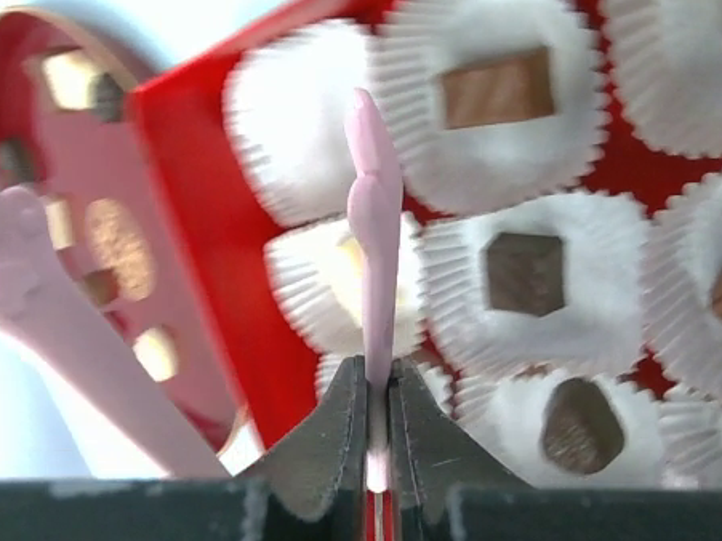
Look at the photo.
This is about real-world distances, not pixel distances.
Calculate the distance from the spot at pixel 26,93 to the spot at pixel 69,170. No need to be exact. roughly 6 cm
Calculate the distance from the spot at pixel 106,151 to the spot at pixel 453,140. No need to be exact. roughly 25 cm
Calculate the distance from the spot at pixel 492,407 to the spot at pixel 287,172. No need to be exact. roughly 13 cm
